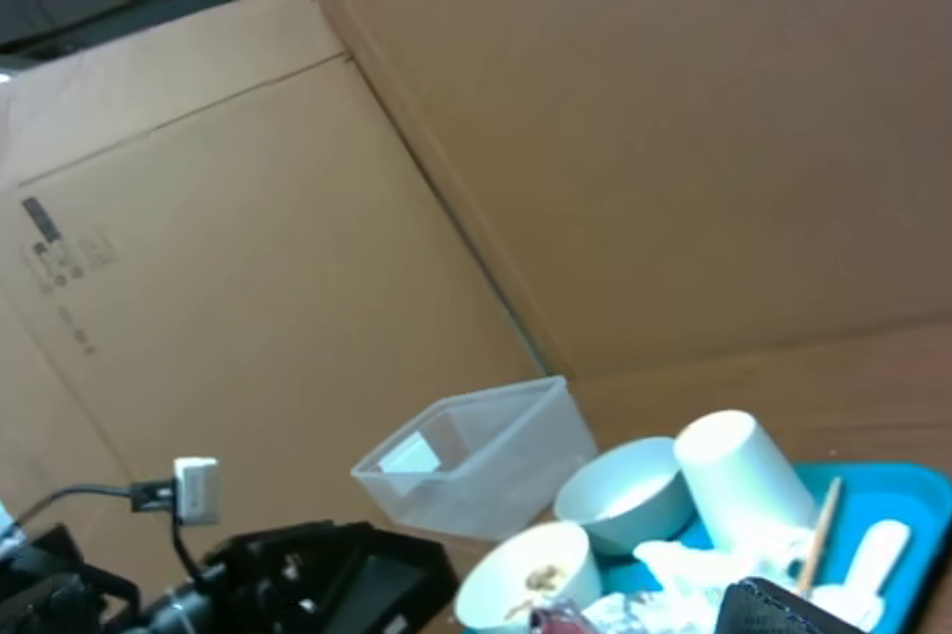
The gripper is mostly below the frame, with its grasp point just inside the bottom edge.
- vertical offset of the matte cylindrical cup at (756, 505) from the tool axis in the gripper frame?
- Down 19.2 centimeters.
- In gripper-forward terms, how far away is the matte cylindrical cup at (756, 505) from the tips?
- 28.7 centimeters.
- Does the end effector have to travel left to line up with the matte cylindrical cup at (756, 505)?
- No.
